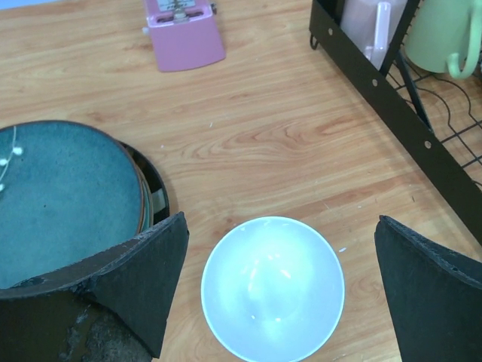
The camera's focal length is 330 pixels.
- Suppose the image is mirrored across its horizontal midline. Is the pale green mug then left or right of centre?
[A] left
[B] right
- [B] right
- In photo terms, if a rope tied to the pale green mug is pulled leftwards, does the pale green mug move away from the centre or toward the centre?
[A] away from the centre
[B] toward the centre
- [B] toward the centre
